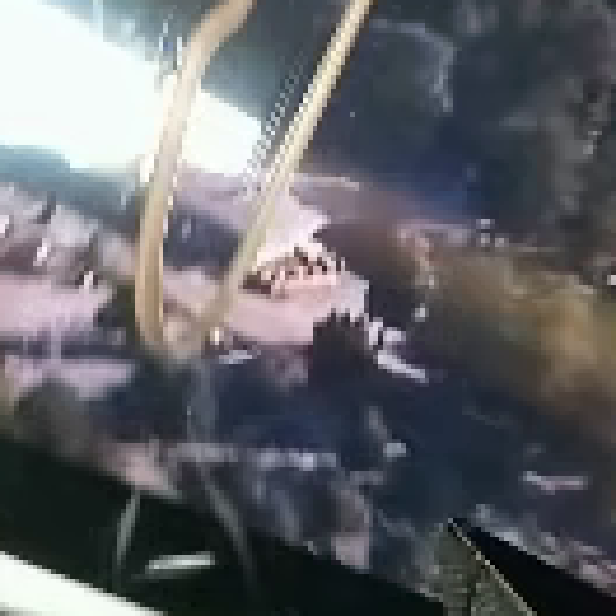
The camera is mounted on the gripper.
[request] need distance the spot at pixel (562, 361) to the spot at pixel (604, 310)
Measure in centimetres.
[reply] 1.6
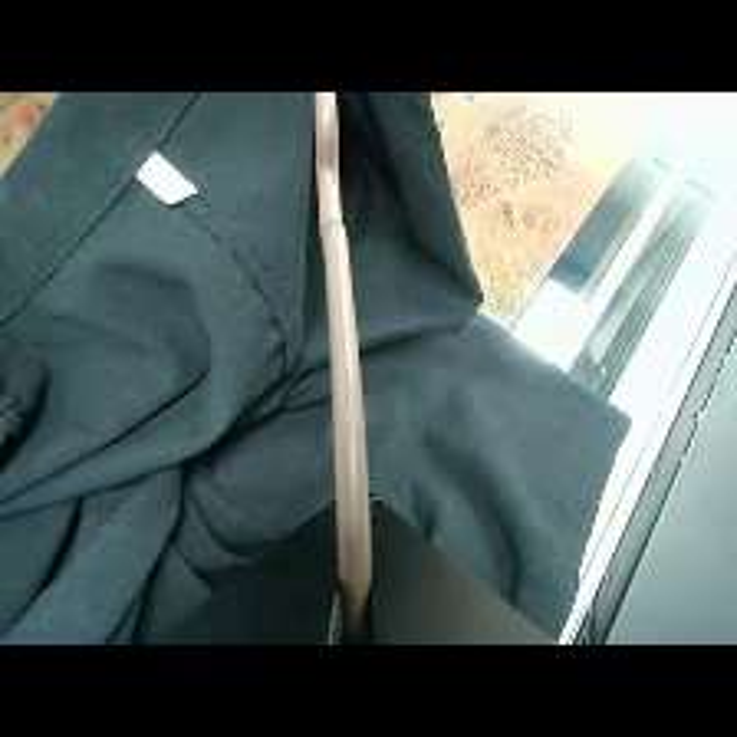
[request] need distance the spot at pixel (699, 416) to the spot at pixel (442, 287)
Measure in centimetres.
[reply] 18.0
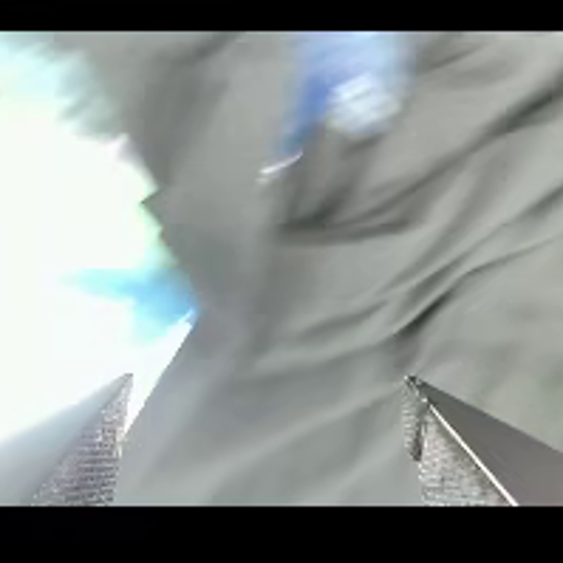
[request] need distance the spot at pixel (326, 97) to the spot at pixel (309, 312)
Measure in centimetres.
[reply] 12.0
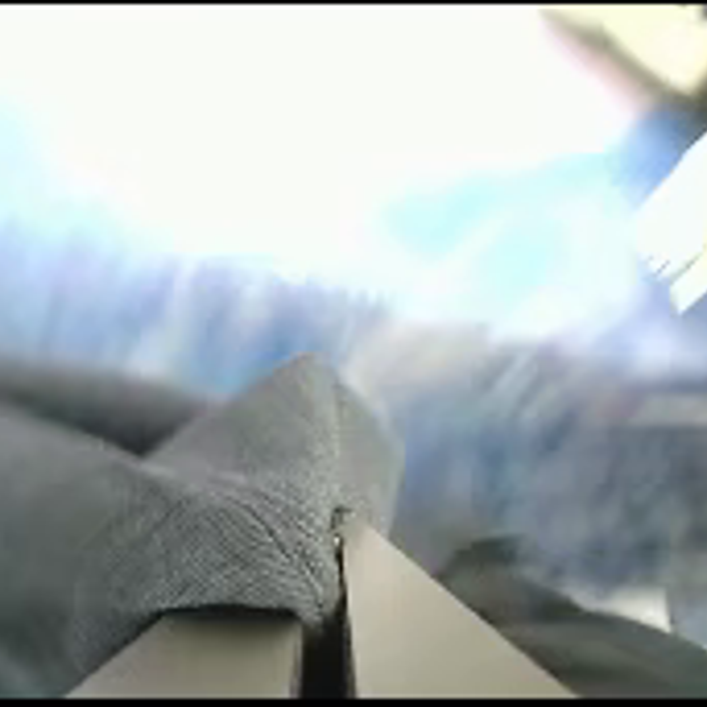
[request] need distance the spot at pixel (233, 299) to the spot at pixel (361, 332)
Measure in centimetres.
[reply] 10.5
